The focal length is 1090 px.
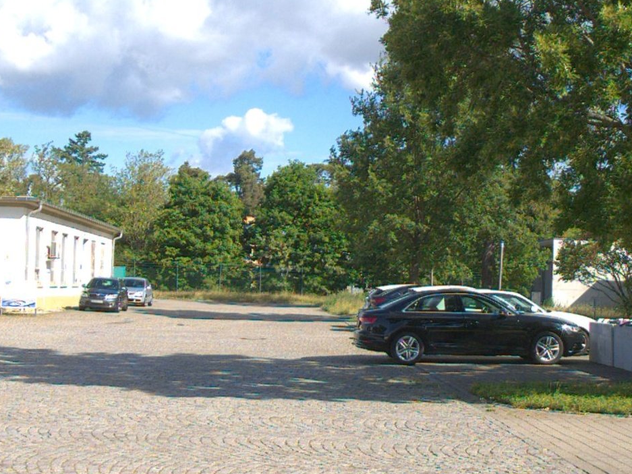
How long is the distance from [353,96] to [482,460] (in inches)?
1358

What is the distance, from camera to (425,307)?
21.9 metres

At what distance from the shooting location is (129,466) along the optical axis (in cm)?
888

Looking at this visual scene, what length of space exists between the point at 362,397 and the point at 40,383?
5.01 metres

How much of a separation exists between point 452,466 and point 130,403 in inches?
216

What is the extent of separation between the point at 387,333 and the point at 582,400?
832cm

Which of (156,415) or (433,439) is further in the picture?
(156,415)

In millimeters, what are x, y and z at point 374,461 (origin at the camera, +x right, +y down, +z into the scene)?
(510, 1863, 9411)

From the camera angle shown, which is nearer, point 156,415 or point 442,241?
point 156,415

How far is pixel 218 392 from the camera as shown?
15393mm

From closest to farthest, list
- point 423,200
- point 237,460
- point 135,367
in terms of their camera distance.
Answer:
point 237,460 → point 135,367 → point 423,200

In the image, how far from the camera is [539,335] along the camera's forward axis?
864 inches

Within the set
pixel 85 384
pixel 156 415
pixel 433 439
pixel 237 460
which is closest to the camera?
pixel 237 460

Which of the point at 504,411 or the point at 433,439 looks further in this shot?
the point at 504,411

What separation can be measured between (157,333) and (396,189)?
1294 cm

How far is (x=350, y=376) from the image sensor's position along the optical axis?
61.3 ft

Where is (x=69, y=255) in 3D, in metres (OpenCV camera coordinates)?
(-11.50, 0.80, 50.76)

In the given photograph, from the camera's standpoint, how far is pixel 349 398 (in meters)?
14.9

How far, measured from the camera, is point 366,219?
45.6m

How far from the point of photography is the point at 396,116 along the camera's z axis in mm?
41098

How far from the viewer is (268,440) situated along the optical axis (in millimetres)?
10413

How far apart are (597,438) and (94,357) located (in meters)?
15.0

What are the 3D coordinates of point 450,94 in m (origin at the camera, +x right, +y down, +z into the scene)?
(1.84, -1.85, 14.95)
